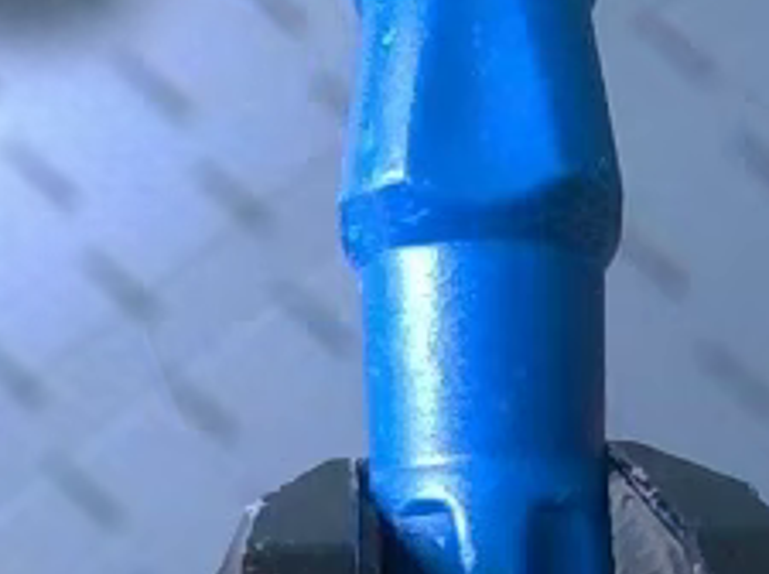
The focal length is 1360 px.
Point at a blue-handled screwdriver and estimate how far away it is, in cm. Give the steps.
Position in the image: (473, 237)
Edge pixels: (369, 470), (608, 465)
Apparent size = √((608 - 369)² + (470 - 465)²) = 239 px
Actual size ≈ 1.7 cm
Depth = focal length × actual size / apparent size = 1360 × 1.7 / 239 = 9.7 cm
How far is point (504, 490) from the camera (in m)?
0.091
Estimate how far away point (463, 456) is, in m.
0.093
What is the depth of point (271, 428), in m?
0.251
